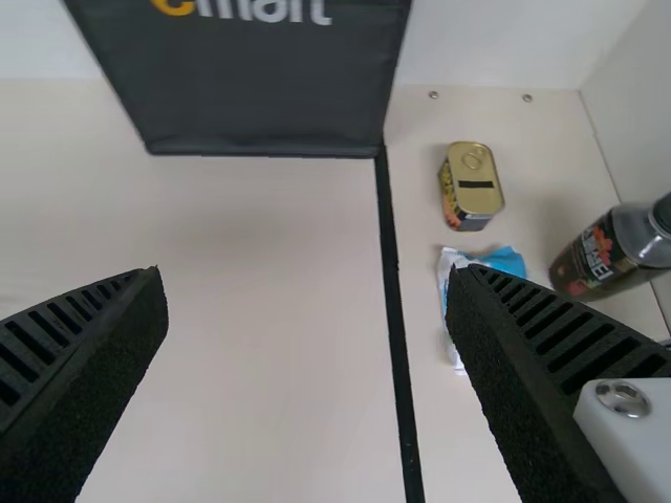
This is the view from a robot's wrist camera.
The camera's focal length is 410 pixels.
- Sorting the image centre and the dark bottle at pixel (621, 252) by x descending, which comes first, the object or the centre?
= the object
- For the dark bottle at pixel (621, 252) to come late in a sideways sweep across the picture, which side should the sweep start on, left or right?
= left
